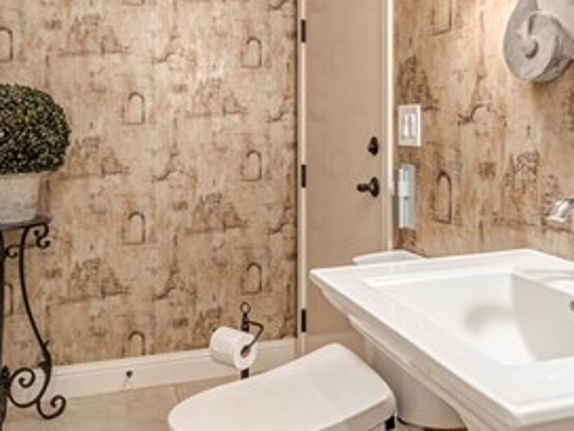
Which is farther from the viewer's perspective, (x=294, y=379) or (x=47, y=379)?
(x=47, y=379)

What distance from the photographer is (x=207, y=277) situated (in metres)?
2.93

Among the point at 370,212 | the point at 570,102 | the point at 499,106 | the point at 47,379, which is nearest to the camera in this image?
the point at 570,102

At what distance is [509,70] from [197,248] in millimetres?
1827

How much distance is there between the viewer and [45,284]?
8.87 feet

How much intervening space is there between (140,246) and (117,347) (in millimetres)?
467

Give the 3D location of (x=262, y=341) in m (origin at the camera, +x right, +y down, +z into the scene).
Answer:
(-0.12, 0.59, 3.04)

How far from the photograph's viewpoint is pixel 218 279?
116 inches

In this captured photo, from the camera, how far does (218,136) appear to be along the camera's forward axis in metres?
2.84

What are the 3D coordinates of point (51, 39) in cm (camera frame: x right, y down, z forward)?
(-103, -77, 254)

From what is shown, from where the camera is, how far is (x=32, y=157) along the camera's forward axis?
7.35 feet

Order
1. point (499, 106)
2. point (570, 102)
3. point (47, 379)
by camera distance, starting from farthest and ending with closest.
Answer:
1. point (47, 379)
2. point (499, 106)
3. point (570, 102)

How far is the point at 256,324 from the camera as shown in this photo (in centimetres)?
301

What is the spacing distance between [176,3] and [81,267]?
1270 millimetres

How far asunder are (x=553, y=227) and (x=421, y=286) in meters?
0.38

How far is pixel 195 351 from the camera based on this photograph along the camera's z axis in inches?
116

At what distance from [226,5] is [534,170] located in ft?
6.05

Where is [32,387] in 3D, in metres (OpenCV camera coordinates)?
(-1.09, 0.72, 2.71)

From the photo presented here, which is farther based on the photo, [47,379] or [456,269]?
[47,379]

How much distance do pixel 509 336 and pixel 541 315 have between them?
3.3 inches

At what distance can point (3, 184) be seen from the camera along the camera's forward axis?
89.1 inches

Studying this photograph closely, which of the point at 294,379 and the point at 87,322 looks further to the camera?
the point at 87,322

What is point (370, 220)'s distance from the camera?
2205 millimetres
